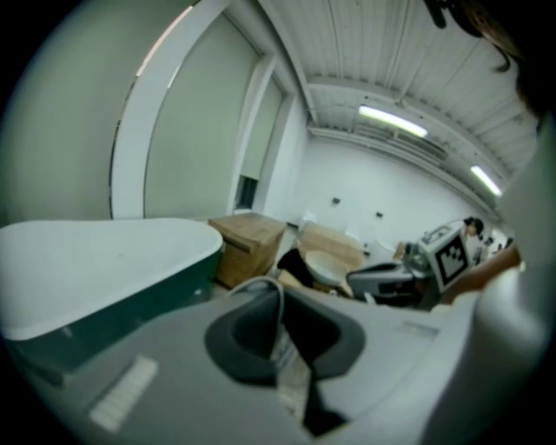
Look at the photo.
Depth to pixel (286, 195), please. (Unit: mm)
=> 2744 millimetres.
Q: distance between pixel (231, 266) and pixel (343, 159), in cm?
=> 316.7 centimetres.
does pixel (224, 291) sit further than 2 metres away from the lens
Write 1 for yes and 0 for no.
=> 0
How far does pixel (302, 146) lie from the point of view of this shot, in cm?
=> 268.7 centimetres.
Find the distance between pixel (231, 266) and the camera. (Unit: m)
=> 0.895 metres.
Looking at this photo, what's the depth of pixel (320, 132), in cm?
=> 257.6 centimetres.
